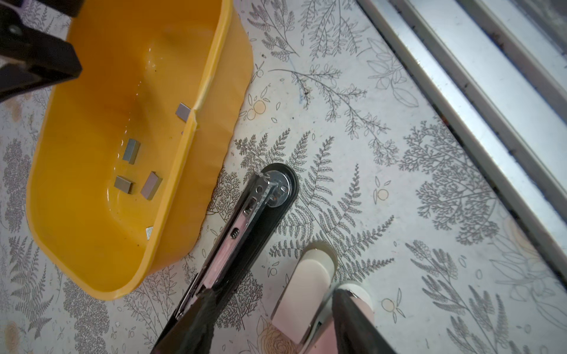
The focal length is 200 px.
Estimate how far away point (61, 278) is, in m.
0.266
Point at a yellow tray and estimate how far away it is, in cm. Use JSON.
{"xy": [164, 55], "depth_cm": 22.0}
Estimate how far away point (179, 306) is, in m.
0.169
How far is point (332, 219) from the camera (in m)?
0.158
